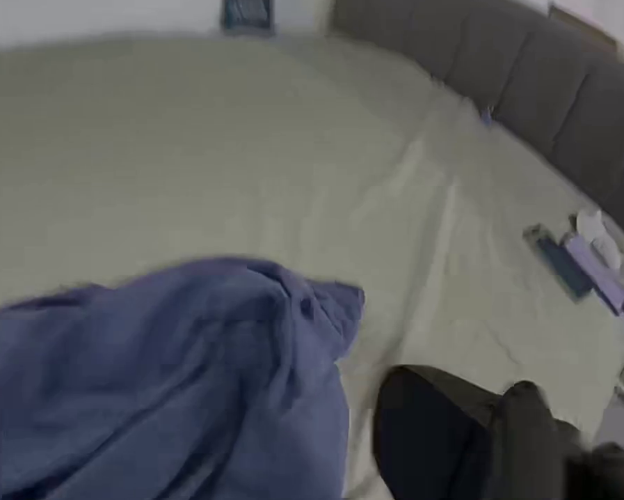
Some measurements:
The camera depth at the spot at 94,228 is 15.4 inches.
The estimated depth of the spot at 160,306 from the camera is 13.4 inches.
The distance of the spot at 499,295 from the spot at 116,252 is about 19.3 inches.
Seen from the camera, of the spot at 111,55 and the spot at 350,221 the further one is the spot at 111,55.
In camera coordinates, the spot at 140,344 has a depth of 12.3 inches.
The camera depth at the spot at 116,252 is 14.9 inches.
